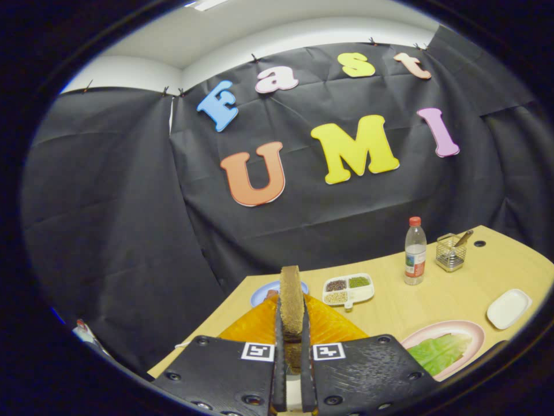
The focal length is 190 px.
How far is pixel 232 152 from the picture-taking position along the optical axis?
2.834 feet

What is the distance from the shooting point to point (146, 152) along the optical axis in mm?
700

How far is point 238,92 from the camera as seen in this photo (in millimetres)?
812

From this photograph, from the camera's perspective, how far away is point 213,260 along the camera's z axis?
2.959 ft

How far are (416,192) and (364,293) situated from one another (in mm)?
585

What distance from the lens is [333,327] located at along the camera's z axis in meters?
0.080

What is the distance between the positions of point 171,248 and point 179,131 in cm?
69.2

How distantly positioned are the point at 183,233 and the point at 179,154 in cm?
45.9

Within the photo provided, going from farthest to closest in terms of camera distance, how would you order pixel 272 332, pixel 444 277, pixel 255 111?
pixel 255 111 > pixel 444 277 > pixel 272 332

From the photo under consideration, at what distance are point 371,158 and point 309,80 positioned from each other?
57.5cm

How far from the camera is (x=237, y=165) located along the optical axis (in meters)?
0.861

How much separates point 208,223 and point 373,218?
77.7cm

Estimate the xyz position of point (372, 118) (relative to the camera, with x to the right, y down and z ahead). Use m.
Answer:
(0.432, -0.487, 0.689)

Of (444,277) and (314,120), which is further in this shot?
(314,120)

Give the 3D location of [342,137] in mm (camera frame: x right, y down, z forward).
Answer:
(286, -366, 745)

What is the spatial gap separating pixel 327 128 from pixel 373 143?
0.226 m

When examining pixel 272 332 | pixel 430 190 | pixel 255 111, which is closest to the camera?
pixel 272 332

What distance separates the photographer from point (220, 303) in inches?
33.40

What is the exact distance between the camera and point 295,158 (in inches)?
31.92

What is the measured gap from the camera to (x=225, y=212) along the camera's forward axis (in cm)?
87.4

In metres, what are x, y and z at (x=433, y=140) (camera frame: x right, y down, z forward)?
(0.744, -0.388, 0.597)

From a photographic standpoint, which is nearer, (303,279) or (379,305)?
(379,305)
